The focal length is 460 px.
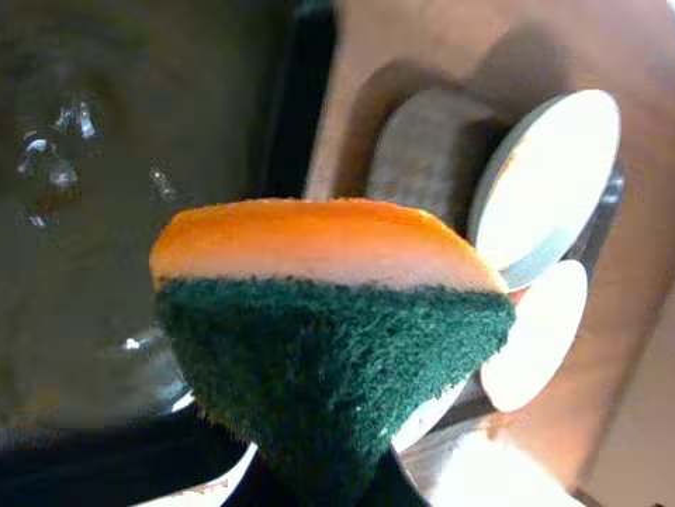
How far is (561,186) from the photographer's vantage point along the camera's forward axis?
0.446 metres

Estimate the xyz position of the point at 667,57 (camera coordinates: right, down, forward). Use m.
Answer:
(0.368, -0.219, 0.510)

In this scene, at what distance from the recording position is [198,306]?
0.210ft

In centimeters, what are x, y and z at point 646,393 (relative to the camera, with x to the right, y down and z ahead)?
(62.8, 28.5, 92.9)

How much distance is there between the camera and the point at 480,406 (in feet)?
1.755

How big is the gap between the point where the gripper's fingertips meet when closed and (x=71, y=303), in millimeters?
167

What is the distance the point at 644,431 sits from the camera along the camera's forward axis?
36.63 inches

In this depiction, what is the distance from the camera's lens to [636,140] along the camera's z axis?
540 millimetres

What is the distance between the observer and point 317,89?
0.228 m

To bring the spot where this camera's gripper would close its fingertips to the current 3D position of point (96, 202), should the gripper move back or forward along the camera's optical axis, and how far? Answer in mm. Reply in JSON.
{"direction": "forward", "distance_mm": 105}

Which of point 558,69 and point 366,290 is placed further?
point 558,69

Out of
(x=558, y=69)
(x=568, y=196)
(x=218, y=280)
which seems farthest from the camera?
(x=568, y=196)

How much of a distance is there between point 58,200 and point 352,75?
0.166 meters

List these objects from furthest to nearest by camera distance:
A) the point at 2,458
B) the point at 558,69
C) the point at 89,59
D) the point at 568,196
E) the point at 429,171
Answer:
1. the point at 568,196
2. the point at 558,69
3. the point at 429,171
4. the point at 2,458
5. the point at 89,59

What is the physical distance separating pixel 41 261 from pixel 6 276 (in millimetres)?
14

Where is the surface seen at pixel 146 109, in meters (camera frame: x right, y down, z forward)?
(-0.084, -0.064, 0.200)

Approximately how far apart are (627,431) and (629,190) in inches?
24.76

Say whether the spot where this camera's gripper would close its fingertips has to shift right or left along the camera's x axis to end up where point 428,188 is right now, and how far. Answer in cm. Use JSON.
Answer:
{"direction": "right", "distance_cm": 6.9}

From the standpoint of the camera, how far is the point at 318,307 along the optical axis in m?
0.063

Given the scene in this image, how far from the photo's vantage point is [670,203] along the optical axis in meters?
0.704

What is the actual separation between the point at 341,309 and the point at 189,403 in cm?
24.0

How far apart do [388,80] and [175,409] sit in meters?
0.234

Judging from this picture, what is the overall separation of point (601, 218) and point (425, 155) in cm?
34.8

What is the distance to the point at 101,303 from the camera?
0.715 feet

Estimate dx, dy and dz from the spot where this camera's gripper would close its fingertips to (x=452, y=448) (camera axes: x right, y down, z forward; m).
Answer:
(0.135, 0.193, 0.435)

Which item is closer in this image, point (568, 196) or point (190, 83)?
point (190, 83)

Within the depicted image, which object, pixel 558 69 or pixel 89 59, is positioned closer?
pixel 89 59
